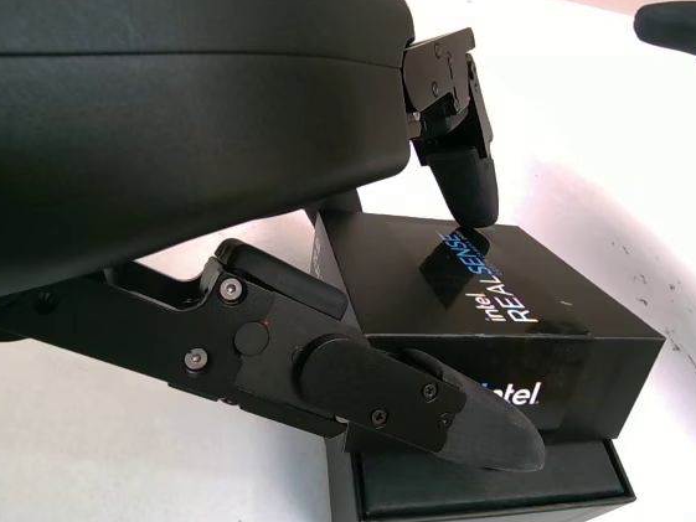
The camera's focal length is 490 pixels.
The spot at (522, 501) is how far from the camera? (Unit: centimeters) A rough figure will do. ~14 centimeters.
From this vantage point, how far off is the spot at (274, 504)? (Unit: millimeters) ~163 millimeters.
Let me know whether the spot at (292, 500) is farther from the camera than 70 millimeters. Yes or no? Yes.
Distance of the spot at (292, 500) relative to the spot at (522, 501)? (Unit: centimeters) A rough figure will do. ~8 centimeters.
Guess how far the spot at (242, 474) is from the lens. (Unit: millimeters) ~167 millimeters.
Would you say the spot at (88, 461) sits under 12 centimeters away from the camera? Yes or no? No.
